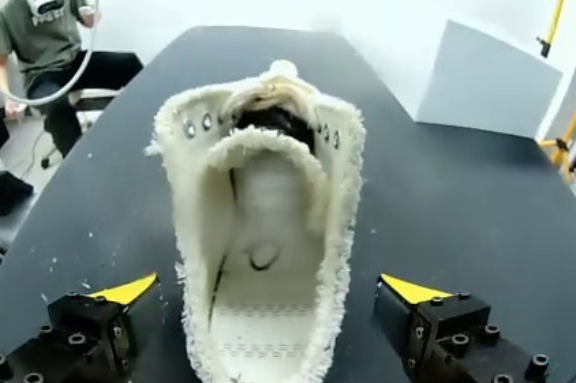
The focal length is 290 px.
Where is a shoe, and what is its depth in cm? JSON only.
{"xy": [257, 231], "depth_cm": 19.2}
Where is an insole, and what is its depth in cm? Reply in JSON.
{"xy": [262, 319], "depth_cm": 14.4}
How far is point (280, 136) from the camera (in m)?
0.129
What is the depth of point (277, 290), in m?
0.157
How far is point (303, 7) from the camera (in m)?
1.319
